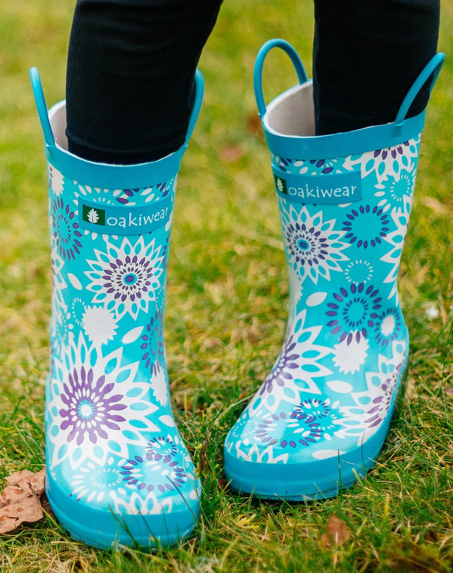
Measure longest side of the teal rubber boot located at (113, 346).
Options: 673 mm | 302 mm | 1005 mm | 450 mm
302 mm
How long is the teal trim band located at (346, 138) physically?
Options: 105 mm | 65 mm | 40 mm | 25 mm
105 mm
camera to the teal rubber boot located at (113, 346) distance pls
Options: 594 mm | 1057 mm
594 mm
